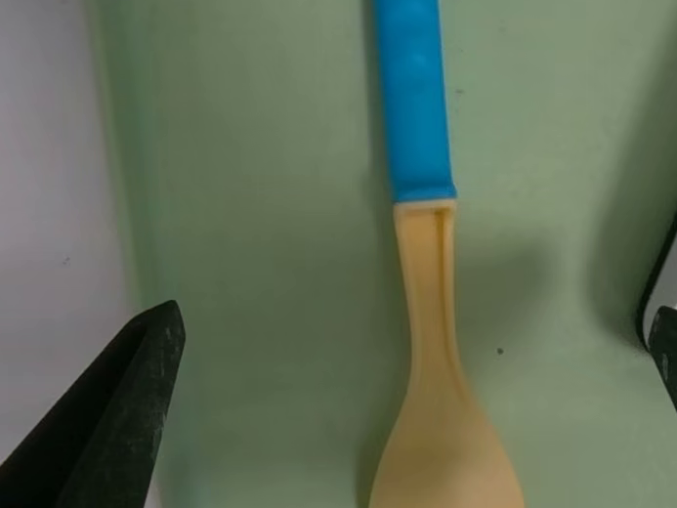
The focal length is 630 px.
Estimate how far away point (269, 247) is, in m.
0.158
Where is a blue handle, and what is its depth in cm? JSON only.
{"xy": [408, 22], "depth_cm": 14.3}
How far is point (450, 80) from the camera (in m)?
0.152
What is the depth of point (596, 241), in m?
0.159
